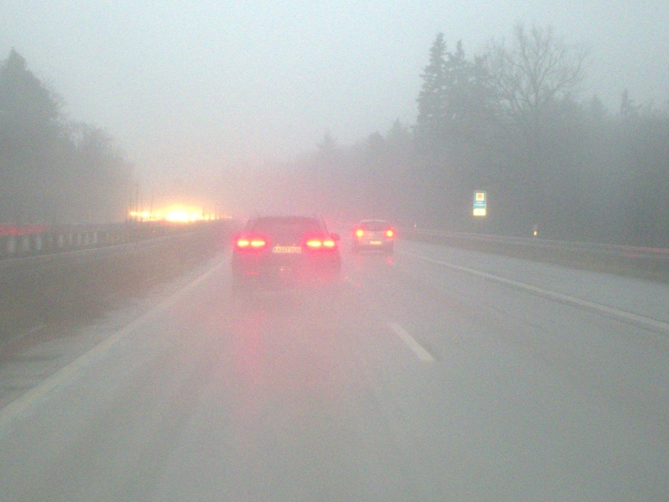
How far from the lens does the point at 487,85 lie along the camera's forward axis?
7929 centimetres

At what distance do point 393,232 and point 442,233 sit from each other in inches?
611

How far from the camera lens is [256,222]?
84.3 feet

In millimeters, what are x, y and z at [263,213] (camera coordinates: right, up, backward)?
(-1150, 597, -25672)

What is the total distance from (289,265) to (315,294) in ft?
2.11

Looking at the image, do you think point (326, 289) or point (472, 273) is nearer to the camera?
point (326, 289)

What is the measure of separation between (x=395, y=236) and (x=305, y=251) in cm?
3905

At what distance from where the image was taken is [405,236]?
212ft

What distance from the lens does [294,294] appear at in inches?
1010

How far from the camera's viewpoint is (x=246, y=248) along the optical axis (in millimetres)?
25559

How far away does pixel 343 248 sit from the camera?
25702 mm

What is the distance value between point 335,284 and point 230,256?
5.76ft

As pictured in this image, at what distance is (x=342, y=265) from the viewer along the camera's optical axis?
25.7 metres

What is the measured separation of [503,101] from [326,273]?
54.8 metres

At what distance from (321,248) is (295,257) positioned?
0.46 meters

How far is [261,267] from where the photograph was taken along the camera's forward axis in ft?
84.3

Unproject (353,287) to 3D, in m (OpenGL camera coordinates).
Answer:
(0.31, -0.58, -25.74)

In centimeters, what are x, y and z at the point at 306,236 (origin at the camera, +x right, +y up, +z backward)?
(-45, 24, -2571)

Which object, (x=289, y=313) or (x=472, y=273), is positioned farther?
(x=472, y=273)

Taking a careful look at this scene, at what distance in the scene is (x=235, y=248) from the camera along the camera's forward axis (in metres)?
25.5

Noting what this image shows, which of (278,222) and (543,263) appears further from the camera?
(543,263)
